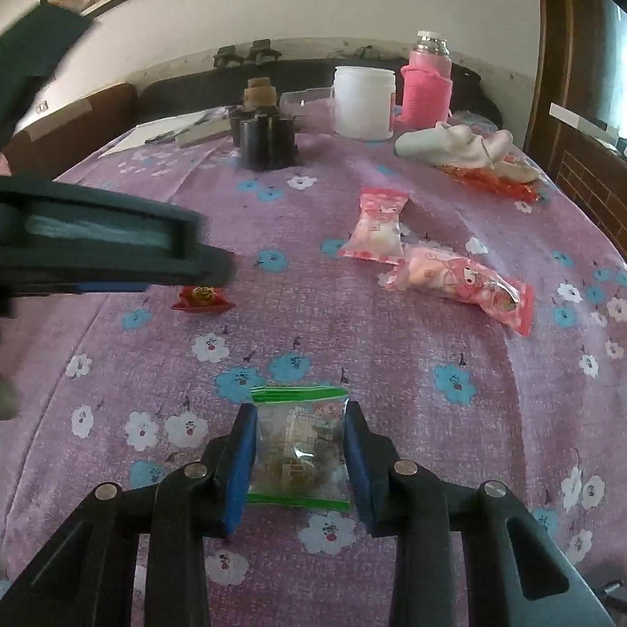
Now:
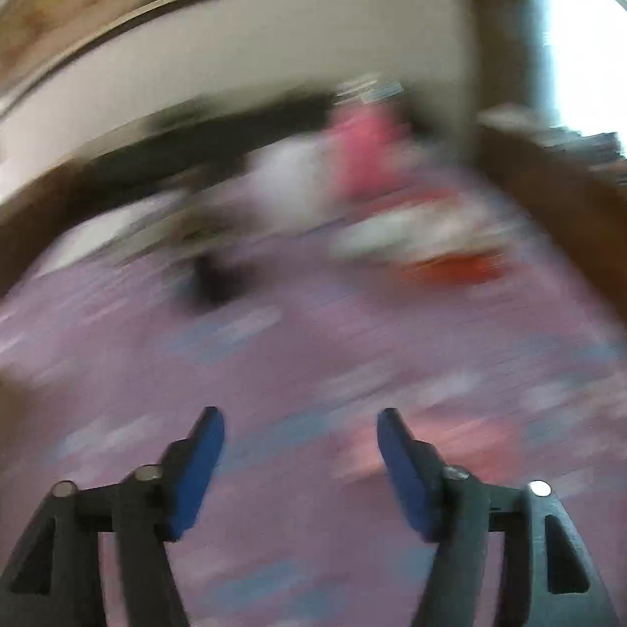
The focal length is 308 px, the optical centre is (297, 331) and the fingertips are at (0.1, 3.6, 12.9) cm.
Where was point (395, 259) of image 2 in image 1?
[449, 163]
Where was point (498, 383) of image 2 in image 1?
[526, 268]
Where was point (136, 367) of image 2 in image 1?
[198, 199]
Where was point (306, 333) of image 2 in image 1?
[362, 188]
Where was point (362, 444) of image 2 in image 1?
[405, 264]
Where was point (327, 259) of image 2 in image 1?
[387, 152]
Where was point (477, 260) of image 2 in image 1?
[517, 186]
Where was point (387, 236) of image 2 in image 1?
[444, 139]
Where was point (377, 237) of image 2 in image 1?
[435, 138]
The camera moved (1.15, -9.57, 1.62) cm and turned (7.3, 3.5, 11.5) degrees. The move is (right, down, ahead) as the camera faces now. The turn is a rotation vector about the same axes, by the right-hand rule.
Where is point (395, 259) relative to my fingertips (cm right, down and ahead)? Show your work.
Match in image 1: (449, 163)
Lens distortion: too large to triangulate
Depth ≈ 26.9 cm
Right of the camera ≈ 9.1 cm
Down from the camera ≈ -6.7 cm
From the fingertips = (right, down, depth) - fingertips = (9.1, -6.7, 26.9) - (0.1, 3.6, 12.9) = (9.0, -10.3, 14.0) cm
Between the fingers? no
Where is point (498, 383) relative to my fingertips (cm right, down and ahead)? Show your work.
Match in image 1: (526, 268)
Lens distortion: too large to triangulate
Depth ≈ 18.1 cm
Right of the camera ≈ 14.2 cm
Down from the camera ≈ 3.7 cm
From the fingertips = (right, down, depth) - fingertips = (14.2, 3.7, 18.1) - (0.1, 3.6, 12.9) = (14.1, 0.1, 5.2) cm
Between the fingers? no
